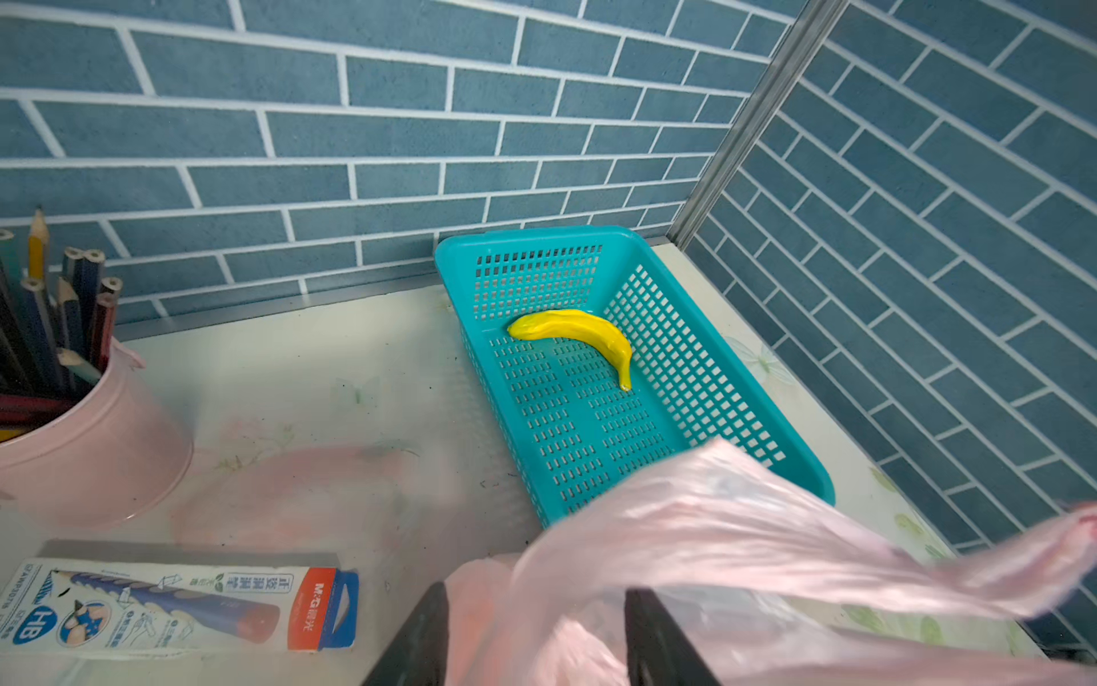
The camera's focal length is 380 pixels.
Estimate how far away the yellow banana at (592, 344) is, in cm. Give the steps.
Actual size ~ 13.7 cm
Endpoints: (529, 314), (630, 363)
Size in pixels = sqrt((630 - 529)**2 + (363 - 314)**2) = 112 px
Depth = focal length * actual size / size in pixels = 380 * 13.7 / 112 = 46.5 cm
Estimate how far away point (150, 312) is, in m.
0.376
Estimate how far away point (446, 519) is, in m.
0.337
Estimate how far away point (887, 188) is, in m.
0.494
